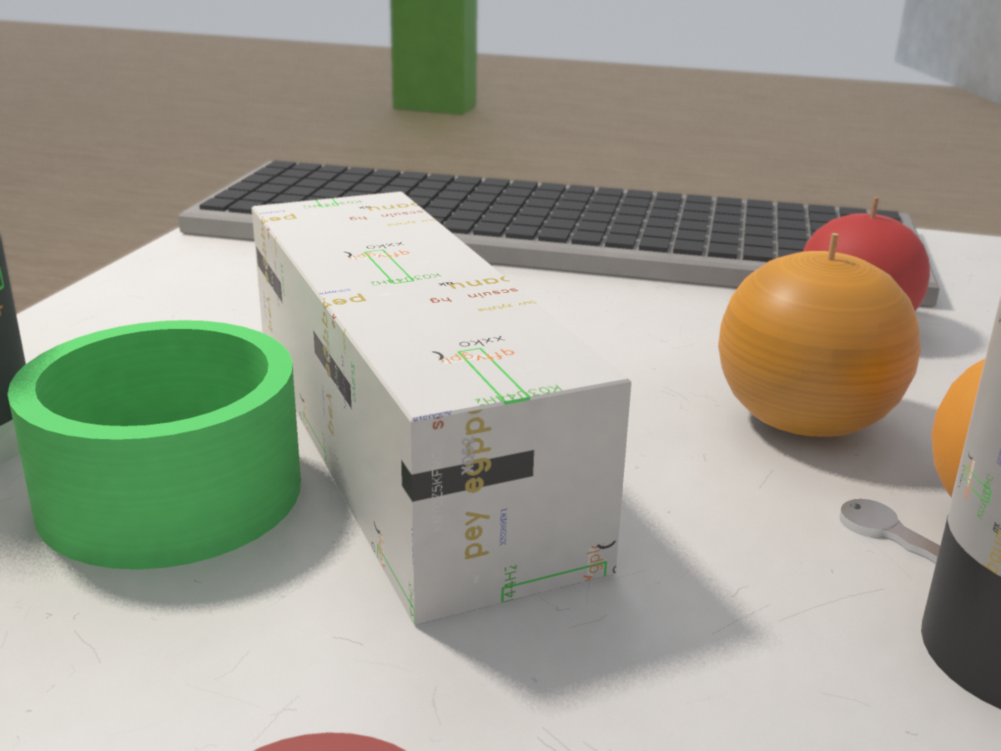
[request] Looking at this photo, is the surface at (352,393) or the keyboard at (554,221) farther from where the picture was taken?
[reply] The keyboard at (554,221) lies farther out.
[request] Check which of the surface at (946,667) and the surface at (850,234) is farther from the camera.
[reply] the surface at (850,234)
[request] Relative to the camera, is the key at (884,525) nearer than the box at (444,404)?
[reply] No
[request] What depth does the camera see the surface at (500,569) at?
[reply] The depth is 32.2 cm.
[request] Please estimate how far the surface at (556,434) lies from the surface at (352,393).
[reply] It comes to 7.4 cm.
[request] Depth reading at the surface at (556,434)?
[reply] 30.9 cm.
